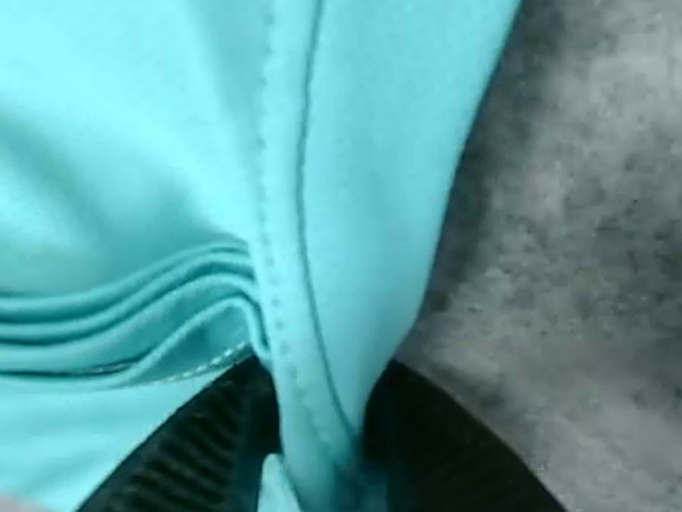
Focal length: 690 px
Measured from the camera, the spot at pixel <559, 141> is 9.3 cm away.
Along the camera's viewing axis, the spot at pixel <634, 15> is 8.4 cm out.
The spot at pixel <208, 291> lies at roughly 11.9 cm from the camera.
